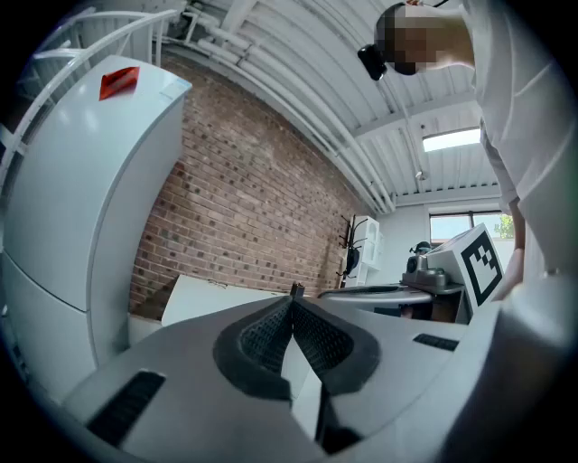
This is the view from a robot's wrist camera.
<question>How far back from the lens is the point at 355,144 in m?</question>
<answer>It's about 1.45 m away.</answer>
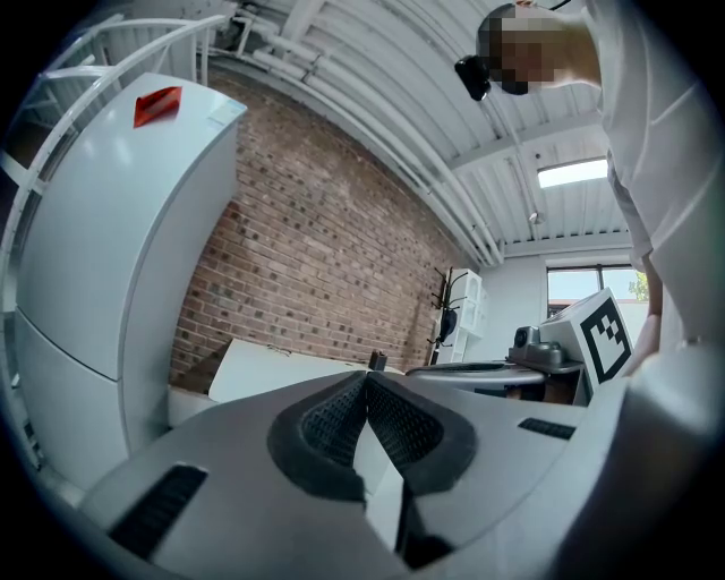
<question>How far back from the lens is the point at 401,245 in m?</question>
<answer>It's about 1.58 m away.</answer>
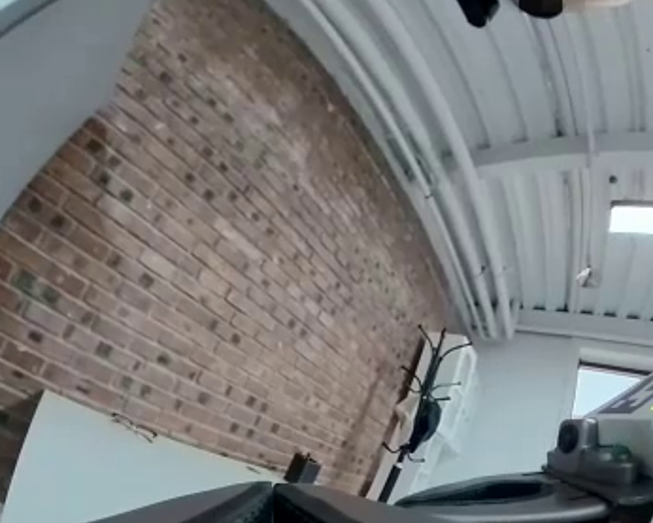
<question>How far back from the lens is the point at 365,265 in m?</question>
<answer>It's about 1.56 m away.</answer>
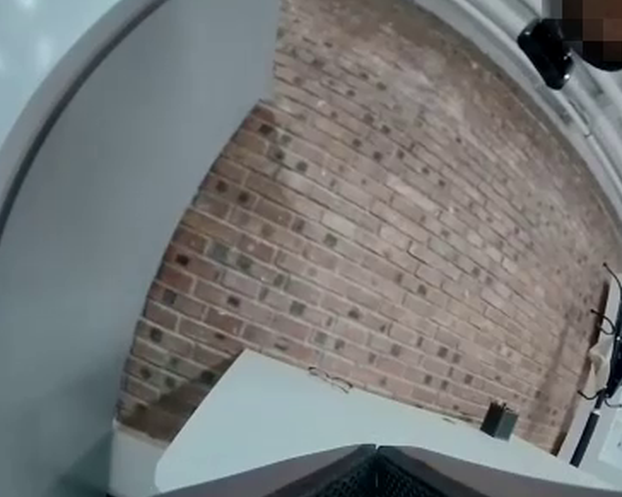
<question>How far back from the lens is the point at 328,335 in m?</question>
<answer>It's about 0.77 m away.</answer>
